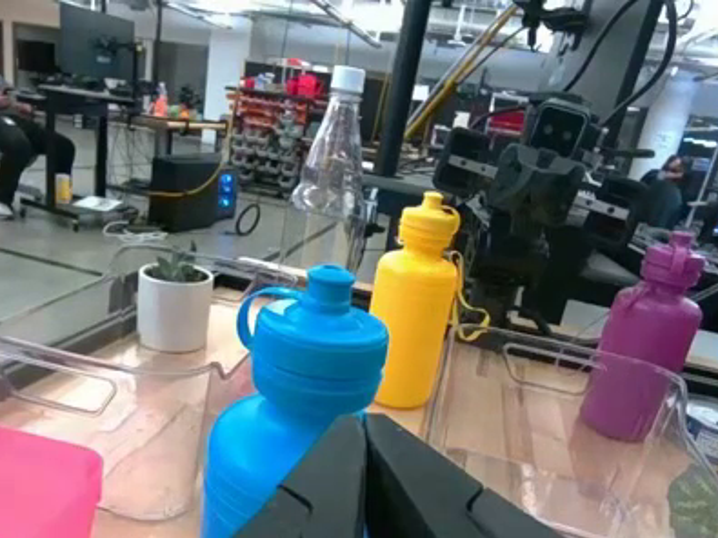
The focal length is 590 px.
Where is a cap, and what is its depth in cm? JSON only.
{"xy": [675, 264], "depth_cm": 50.7}
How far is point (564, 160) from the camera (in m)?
0.529
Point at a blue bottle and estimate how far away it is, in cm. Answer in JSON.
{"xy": [315, 344], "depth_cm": 18.4}
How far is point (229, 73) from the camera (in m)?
4.818
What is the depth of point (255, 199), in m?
5.284
